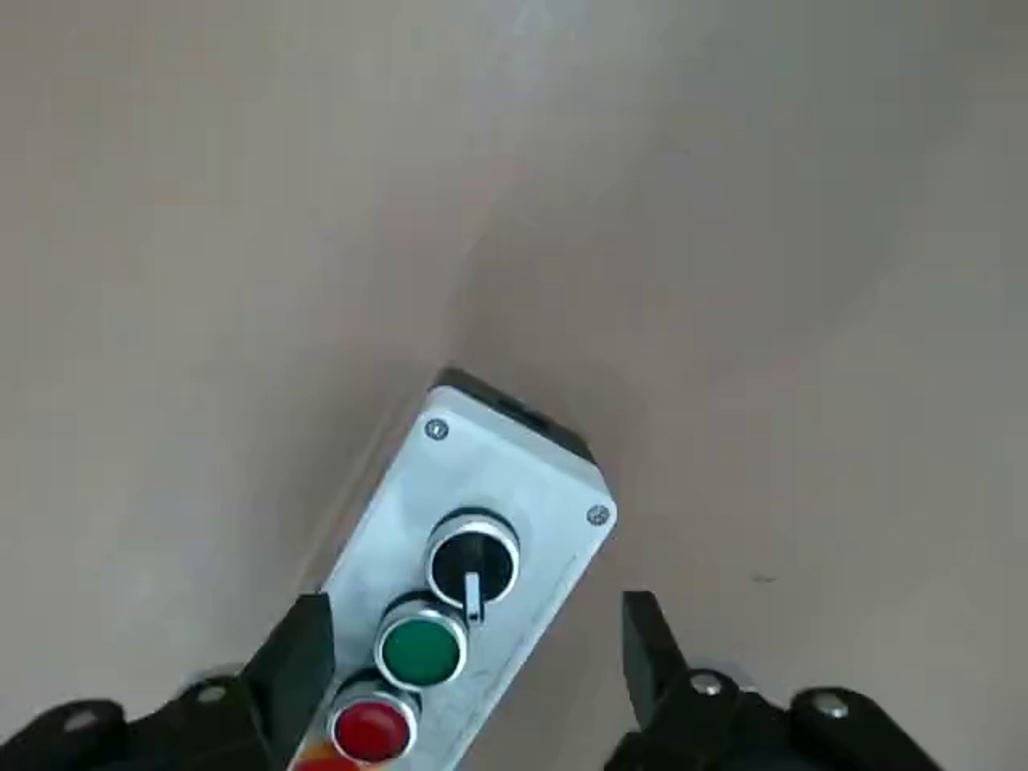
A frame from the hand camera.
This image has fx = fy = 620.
- Is the green button seen at x=420, y=646 more than 0.01m in width? Write 1 for yes and 0 for no.
- 1
- To move the red button seen at x=373, y=731 onto the spot where the control box seen at x=490, y=513 is, which way and how far in camera left/right, up/down and forward/back? Give it in metres.
- right 0.04m, up 0.07m and back 0.00m
- Image question: is the green button seen at x=420, y=646 up or down from the control box seen at x=490, y=513?
- down
